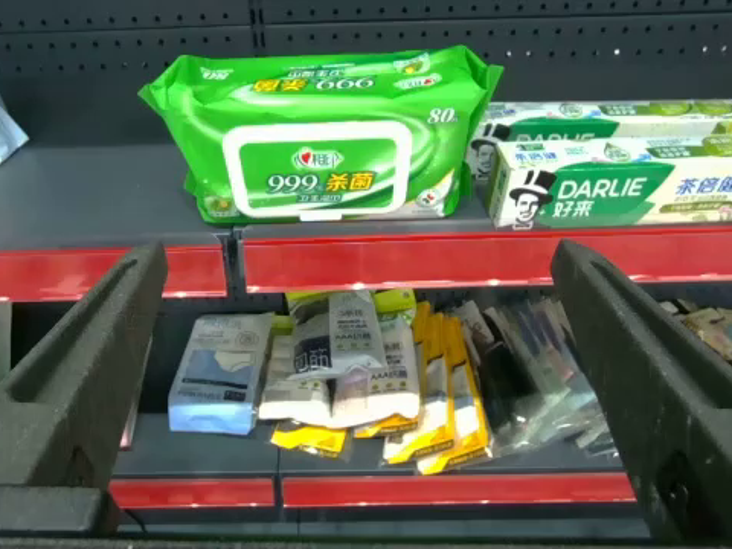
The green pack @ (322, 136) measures 11 cm across.
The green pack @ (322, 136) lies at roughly 31 cm from the camera.
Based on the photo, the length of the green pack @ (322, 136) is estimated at 19 cm.
